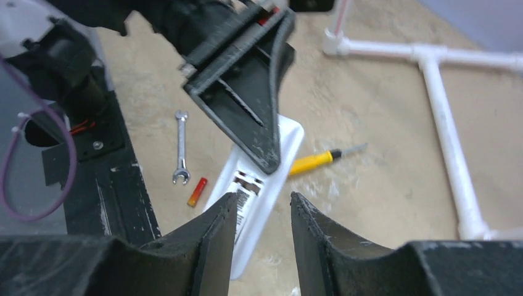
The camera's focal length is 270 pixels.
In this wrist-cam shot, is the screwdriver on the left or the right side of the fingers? Right.
